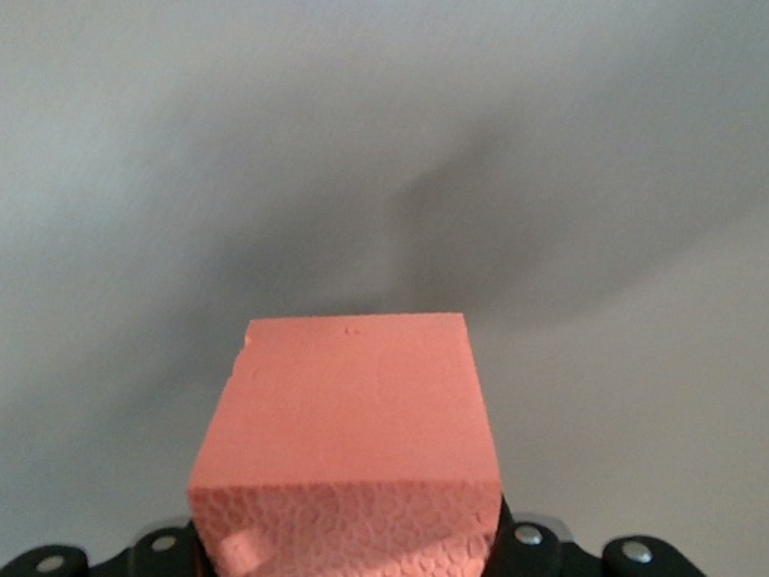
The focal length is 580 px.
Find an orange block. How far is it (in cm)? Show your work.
Position in the image: (347, 488)
Endpoints: (192, 472), (497, 466)
Span in pixels = √((497 − 192)² + (472 − 466)²) = 305 px
Real span ≈ 5.9 cm
Depth = focal length × real span ÷ span in pixels = 580 × 5.9 ÷ 305 = 11.2 cm
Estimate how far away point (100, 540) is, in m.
0.295
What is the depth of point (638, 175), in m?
0.212
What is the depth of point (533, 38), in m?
0.195
